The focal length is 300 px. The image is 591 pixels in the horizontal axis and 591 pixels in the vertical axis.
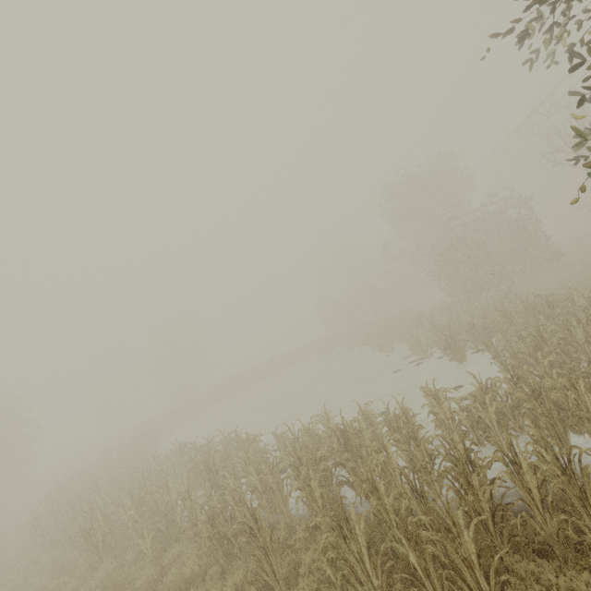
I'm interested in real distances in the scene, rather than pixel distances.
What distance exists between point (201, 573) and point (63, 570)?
6878 millimetres

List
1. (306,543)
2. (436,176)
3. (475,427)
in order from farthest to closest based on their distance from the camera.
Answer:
(436,176) > (475,427) > (306,543)

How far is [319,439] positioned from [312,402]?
9.36m

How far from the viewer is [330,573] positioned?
4.86 meters

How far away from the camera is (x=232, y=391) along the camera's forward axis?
34062 millimetres

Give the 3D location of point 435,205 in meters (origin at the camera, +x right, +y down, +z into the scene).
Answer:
(13.59, -8.75, 28.70)

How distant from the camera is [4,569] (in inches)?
484

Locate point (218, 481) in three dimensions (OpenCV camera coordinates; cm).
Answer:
(-255, 614, 976)

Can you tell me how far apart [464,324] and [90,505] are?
1748cm

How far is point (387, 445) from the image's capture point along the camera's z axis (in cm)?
670

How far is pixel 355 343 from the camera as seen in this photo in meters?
27.5

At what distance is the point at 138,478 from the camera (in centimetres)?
1273

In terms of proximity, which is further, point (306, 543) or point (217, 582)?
point (306, 543)

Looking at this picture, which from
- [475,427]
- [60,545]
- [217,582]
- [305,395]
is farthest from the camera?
[305,395]

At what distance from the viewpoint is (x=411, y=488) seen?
501 cm

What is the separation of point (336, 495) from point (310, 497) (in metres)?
1.20

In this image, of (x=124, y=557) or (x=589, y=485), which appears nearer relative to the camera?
(x=589, y=485)

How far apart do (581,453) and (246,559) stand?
23.1ft

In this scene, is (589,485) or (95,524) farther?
(95,524)
